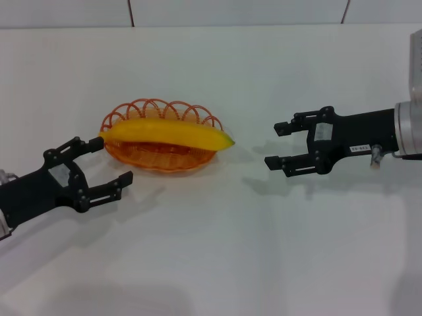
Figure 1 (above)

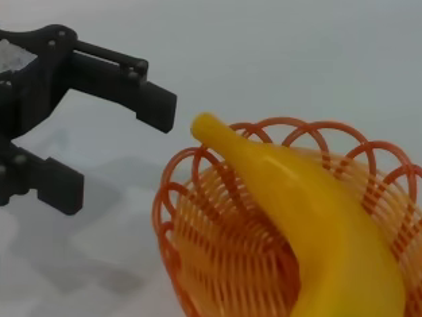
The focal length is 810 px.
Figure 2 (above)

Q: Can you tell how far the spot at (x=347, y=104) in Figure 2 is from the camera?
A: Roughly 514mm.
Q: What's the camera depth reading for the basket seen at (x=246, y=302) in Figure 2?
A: Roughly 357mm.
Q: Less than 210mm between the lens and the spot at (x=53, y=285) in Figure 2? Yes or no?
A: No.
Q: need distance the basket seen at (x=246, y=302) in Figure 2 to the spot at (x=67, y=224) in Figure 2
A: Roughly 124mm.
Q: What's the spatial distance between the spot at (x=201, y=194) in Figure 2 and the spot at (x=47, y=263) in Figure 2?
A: Roughly 86mm.
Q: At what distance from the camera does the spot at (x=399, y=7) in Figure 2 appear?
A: Roughly 633mm.
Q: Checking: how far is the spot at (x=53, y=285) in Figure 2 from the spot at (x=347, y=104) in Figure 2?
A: Roughly 222mm.
